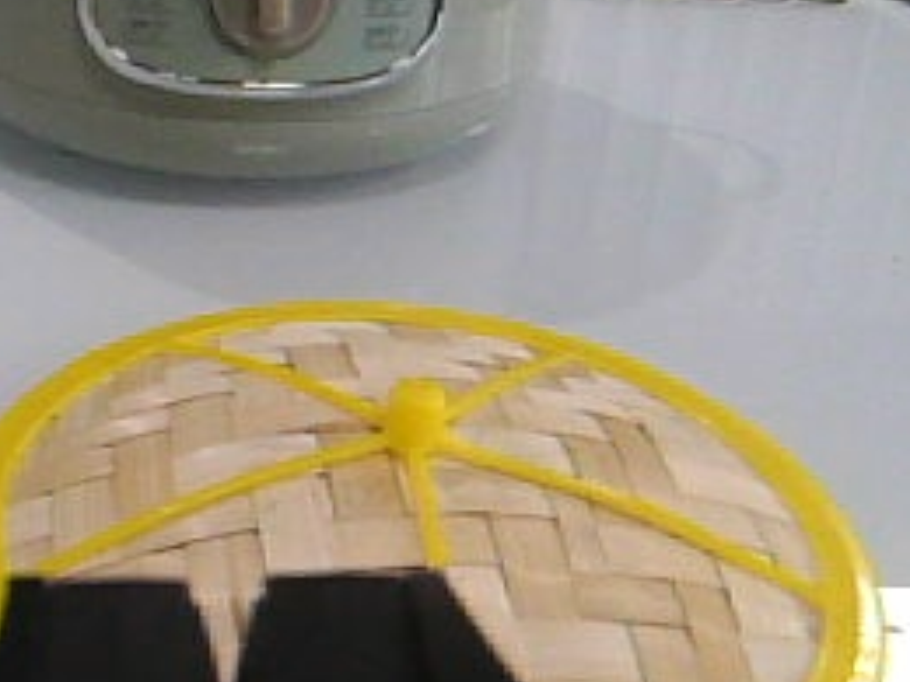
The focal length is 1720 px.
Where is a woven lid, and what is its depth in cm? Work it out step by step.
Pixel: (666, 578)
Edges: (1, 423), (875, 674)
Apparent size = sqrt((875 - 1)^2 + (674 - 423)^2) = 909 px
Physical size: about 21.5 cm
Depth = focal length * physical size / apparent size = 1720 * 21.5 / 909 = 40.7 cm
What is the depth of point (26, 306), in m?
0.547
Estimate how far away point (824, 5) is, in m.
0.883
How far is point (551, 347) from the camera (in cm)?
49.3
